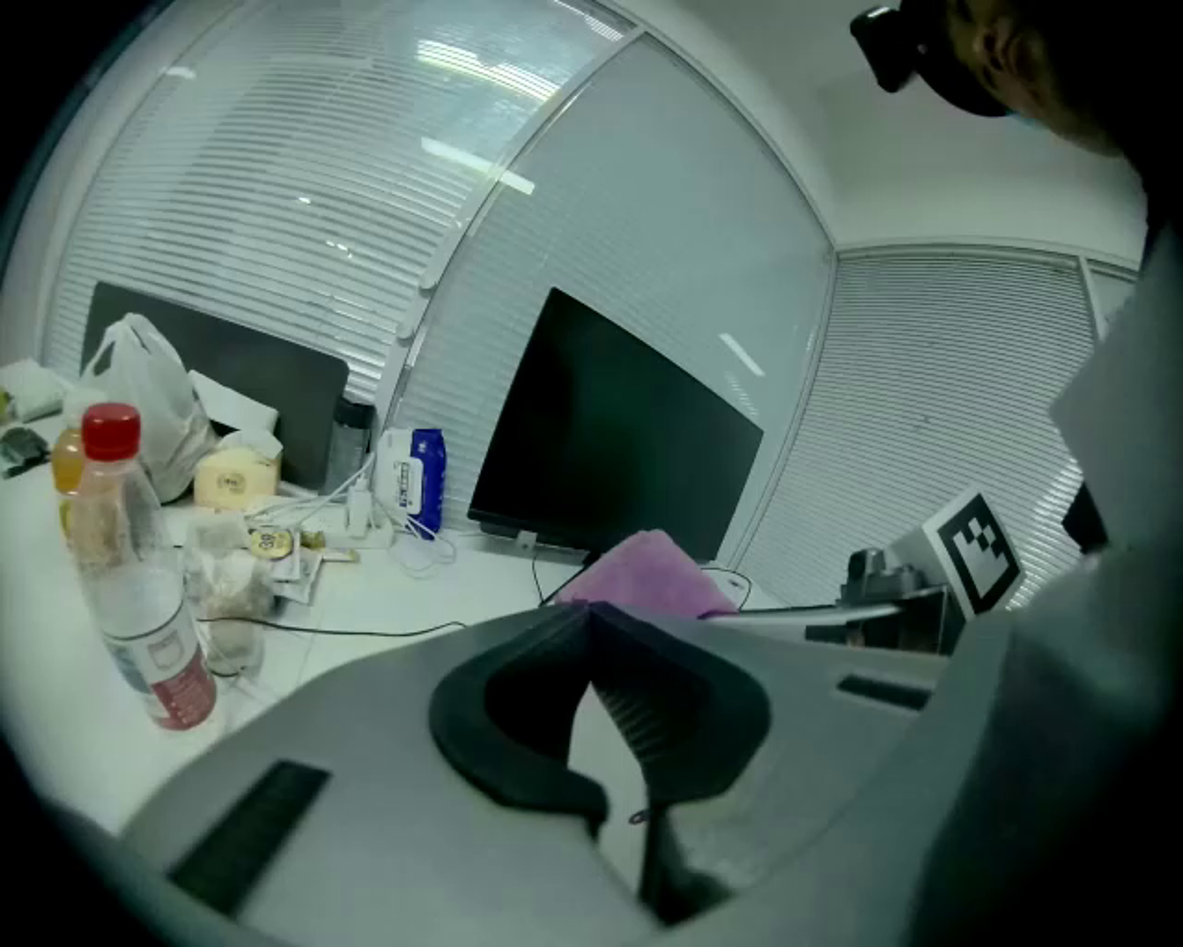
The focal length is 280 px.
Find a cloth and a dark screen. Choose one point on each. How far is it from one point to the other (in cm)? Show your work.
Cloth: pixel (647, 570), depth ≈ 15.5 cm
Dark screen: pixel (620, 435), depth ≈ 47.0 cm
Gap across the image ≈ 12.0 cm
Depth gap = 47.0 - 15.5 = 31.5 cm
Total distance = sqrt(gap across the image^2 + depth gap^2) = sqrt(12.0^2 + 31.5^2) = 33.7 cm
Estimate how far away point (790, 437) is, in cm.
102.5
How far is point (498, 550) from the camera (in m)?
0.53
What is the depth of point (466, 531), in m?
0.54
